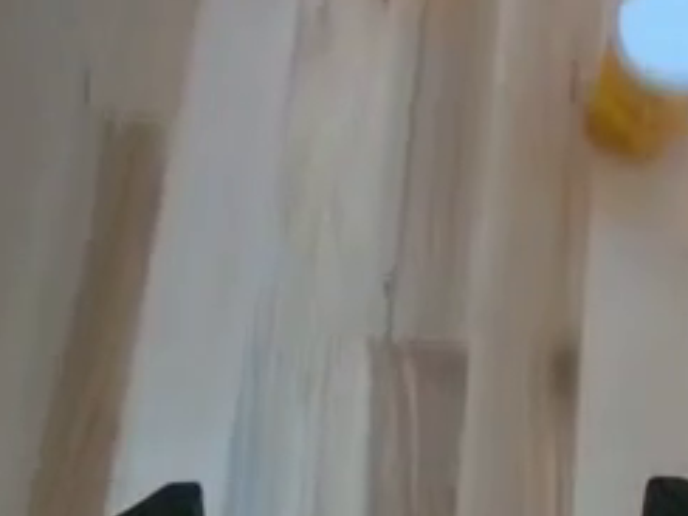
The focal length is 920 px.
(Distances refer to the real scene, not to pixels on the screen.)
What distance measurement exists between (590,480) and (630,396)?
0.04 m

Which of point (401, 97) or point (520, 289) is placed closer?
point (520, 289)

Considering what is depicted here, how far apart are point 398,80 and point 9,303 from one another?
187 millimetres

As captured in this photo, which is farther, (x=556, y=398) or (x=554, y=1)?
(x=554, y=1)

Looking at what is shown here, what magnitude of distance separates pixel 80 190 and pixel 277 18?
0.375 ft

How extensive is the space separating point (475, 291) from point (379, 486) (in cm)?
8.7

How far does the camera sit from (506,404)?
0.35 meters

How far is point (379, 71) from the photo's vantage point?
403mm

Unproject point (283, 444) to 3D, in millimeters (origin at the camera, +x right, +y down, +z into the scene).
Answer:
(-23, 72, 347)

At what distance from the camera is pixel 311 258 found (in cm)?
37.3

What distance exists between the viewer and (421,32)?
16.13 inches

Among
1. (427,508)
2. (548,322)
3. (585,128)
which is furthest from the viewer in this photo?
(585,128)

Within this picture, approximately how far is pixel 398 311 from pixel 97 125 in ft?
0.49

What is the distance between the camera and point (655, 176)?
0.39m

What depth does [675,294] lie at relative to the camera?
369 millimetres

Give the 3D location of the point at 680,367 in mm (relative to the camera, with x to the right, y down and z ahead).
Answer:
(133, 44, 358)

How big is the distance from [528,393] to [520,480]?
34 millimetres

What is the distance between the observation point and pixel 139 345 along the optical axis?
1.184 ft

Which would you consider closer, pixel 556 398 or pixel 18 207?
pixel 556 398

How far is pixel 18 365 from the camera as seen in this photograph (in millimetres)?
358

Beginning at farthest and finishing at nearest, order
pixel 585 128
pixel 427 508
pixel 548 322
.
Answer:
pixel 585 128 → pixel 548 322 → pixel 427 508

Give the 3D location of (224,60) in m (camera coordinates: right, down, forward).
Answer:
(-0.052, -0.084, 0.405)

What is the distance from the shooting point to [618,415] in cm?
35.2
